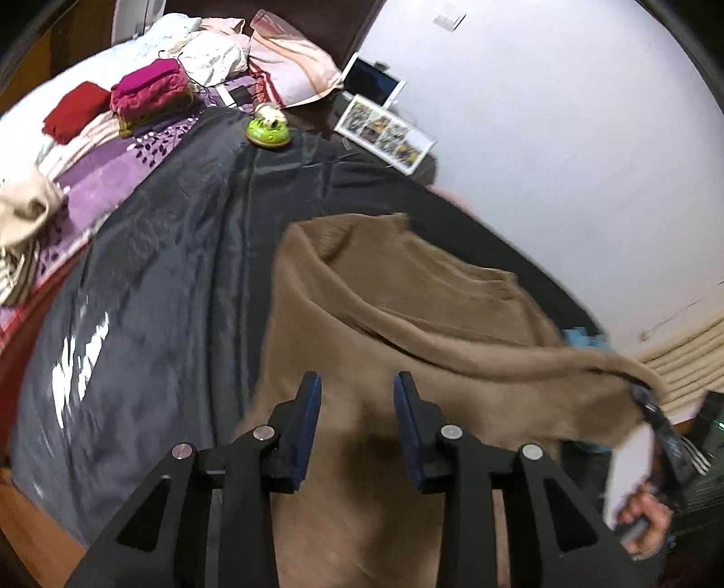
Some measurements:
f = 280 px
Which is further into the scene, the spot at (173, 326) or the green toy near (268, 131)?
the green toy near (268, 131)
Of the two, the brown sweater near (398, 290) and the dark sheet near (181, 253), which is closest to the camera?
the dark sheet
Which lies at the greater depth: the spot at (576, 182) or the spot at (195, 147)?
the spot at (576, 182)
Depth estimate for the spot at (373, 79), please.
roughly 685 mm
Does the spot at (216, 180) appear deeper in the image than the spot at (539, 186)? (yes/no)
no
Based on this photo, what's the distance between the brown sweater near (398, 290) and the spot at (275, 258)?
roughly 145 mm
